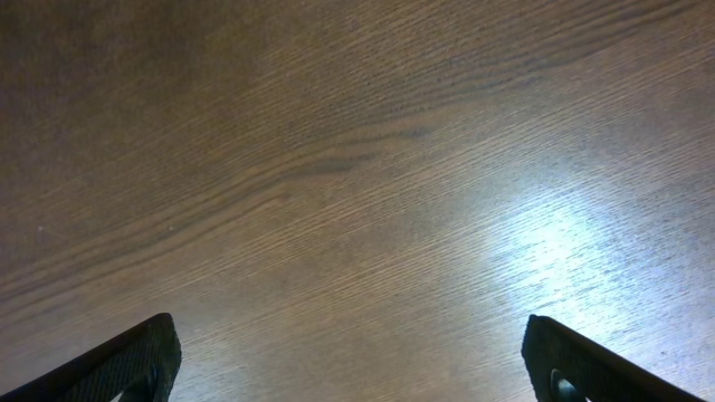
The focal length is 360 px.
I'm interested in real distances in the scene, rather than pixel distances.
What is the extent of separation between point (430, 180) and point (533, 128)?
2.81 inches

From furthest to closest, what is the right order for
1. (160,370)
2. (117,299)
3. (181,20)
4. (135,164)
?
(117,299) > (135,164) > (181,20) > (160,370)

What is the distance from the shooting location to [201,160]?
23.3 centimetres

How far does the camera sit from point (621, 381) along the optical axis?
0.206 ft

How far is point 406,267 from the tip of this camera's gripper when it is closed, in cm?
16.3

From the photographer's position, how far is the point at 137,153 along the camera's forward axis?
0.760 ft

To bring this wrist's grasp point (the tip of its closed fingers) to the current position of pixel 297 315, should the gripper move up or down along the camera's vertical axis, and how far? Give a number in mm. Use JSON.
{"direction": "down", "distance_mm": 49}

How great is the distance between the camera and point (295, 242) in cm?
24.8

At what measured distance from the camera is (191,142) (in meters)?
0.230

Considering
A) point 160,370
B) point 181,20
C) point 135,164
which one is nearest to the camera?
point 160,370

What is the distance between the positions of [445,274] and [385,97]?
12.7 centimetres

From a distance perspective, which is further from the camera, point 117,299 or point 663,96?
point 117,299

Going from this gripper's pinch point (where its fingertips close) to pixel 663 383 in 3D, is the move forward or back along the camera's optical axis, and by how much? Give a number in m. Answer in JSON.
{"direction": "back", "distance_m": 0.034}

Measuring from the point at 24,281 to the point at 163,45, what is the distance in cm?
19.9

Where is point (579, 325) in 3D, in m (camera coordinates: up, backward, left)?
(-0.093, -0.265, -0.166)

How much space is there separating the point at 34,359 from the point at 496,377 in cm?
35.4

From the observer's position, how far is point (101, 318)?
264 millimetres

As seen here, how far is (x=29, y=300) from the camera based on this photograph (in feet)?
0.854

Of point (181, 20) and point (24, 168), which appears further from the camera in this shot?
point (24, 168)

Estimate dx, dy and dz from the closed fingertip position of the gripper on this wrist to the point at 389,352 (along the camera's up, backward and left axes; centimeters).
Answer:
(-8.0, -17.7, -2.7)

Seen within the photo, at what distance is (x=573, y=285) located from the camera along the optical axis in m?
0.257

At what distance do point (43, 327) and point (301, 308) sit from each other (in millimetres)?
193

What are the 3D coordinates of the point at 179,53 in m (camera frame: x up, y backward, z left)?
(0.088, -0.215, 0.105)

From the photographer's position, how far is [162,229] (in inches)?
9.66

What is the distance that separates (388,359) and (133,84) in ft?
0.838

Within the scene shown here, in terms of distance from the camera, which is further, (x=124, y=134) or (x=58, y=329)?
(x=58, y=329)

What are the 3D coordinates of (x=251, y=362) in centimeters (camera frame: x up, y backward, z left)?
(-12.4, -27.4, 7.8)
